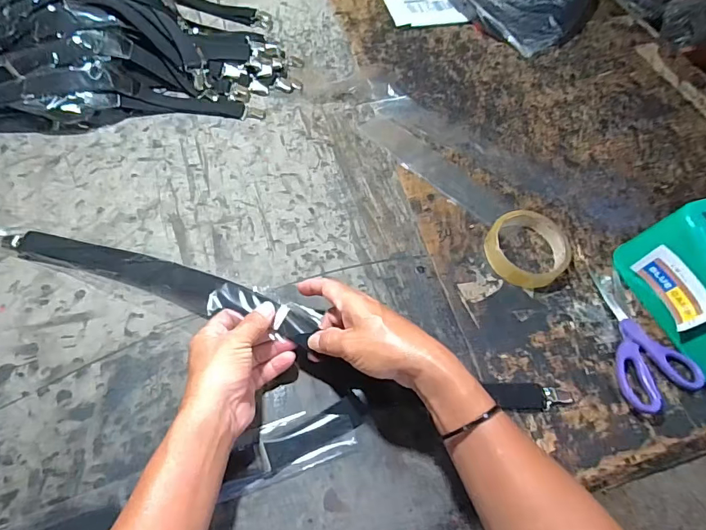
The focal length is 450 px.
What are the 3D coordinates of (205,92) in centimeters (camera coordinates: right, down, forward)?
(-21.3, -24.9, 61.5)

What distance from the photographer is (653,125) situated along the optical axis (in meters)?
0.68

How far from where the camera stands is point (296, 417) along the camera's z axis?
1.429 feet

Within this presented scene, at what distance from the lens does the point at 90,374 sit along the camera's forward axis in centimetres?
42.8

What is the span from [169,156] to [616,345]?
0.58 meters

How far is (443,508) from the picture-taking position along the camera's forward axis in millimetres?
414

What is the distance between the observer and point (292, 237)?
1.751ft

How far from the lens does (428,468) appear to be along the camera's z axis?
43.0 centimetres

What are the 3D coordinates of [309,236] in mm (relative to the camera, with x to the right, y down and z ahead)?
(-55, -36, 538)

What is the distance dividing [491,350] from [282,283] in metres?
0.24

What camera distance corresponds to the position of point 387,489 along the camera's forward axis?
1.372 ft

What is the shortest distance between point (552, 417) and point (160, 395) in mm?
389

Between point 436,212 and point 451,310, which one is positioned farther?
point 436,212

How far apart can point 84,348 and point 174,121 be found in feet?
1.09

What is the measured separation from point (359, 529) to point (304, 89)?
22.12 inches

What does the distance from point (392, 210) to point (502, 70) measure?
33.3cm

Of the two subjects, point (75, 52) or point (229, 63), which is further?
point (229, 63)

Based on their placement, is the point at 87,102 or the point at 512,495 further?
the point at 87,102

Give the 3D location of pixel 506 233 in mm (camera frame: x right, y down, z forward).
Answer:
(185, -40, 566)

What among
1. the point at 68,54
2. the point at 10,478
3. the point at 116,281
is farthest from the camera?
the point at 68,54

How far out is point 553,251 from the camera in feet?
1.82

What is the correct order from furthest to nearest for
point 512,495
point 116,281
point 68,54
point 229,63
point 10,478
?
point 229,63
point 68,54
point 116,281
point 10,478
point 512,495

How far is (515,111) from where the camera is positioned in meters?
0.67
